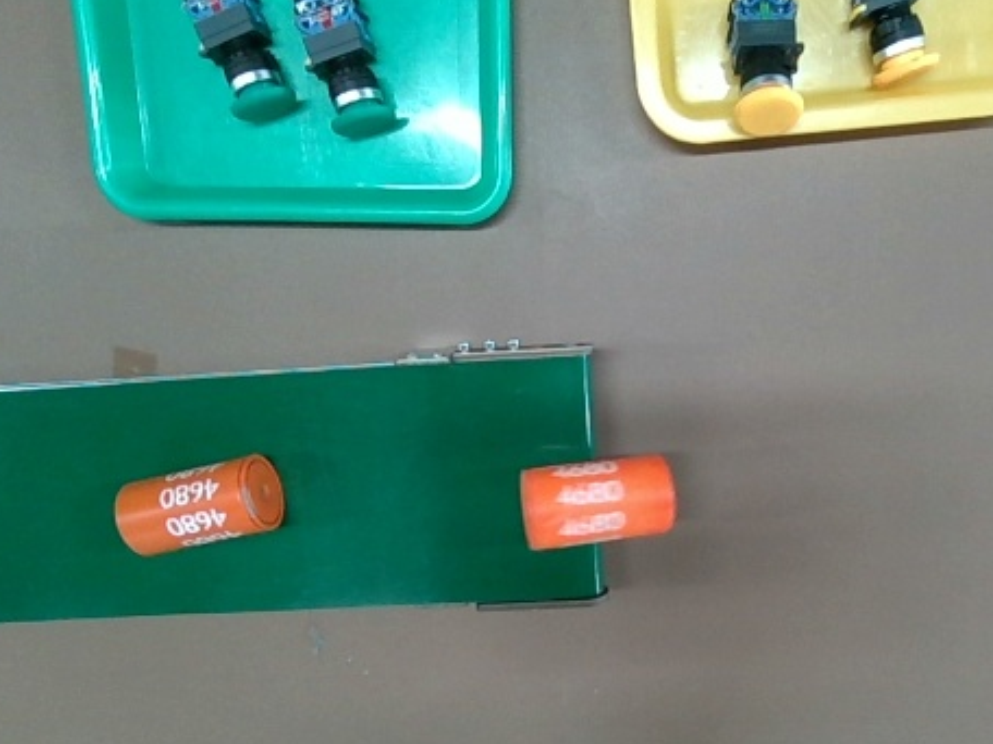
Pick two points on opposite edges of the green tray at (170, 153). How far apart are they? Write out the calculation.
Physical size ≈ 25.3 cm
Edge pixels: (86, 88), (510, 88)
Size in the image = 510 - 86 = 424 px
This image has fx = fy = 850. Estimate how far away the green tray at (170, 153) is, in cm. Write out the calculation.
Distance = focal length * physical size / size in the image = 850 * 25.3 / 424 = 50.7 cm
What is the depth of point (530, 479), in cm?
46.8
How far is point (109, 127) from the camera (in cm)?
50.4
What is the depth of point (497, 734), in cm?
62.7
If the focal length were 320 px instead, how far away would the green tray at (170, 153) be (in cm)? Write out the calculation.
Distance = focal length * physical size / size in the image = 320 * 25.3 / 424 = 19.1 cm
